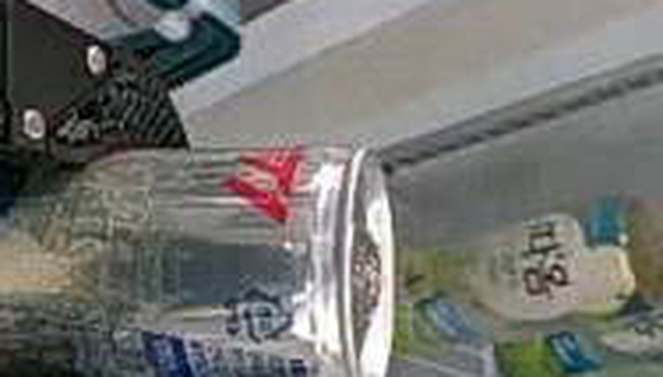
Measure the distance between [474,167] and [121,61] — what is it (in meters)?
0.272

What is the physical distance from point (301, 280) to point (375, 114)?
0.241 m

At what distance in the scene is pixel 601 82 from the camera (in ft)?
1.095

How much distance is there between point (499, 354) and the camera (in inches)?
19.00

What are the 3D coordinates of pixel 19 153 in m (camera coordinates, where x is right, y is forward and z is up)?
(-0.055, 0.146, 0.006)

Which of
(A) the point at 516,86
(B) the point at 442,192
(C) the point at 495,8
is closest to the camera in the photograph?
(C) the point at 495,8

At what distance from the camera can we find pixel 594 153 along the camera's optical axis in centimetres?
39.0

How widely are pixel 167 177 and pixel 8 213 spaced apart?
3.0 cm

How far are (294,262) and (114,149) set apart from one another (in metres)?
0.048

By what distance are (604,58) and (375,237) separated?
0.689 ft

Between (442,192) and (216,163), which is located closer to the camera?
(216,163)

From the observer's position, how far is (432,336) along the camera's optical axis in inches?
14.46

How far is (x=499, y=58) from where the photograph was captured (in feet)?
1.075

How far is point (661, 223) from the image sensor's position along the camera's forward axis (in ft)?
0.989

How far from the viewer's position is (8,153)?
0.478 feet

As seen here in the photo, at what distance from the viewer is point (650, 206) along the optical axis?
1.026 ft

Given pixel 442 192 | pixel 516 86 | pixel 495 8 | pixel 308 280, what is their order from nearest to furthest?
pixel 308 280 → pixel 495 8 → pixel 516 86 → pixel 442 192

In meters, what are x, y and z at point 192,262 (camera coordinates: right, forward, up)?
(-0.025, 0.144, -0.014)

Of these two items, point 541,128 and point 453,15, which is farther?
point 541,128

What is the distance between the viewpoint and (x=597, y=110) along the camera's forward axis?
0.354 metres

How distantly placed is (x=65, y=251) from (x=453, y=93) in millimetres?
236

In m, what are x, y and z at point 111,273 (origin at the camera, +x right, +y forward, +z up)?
(-0.040, 0.146, -0.016)

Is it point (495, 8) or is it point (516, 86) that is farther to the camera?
point (516, 86)
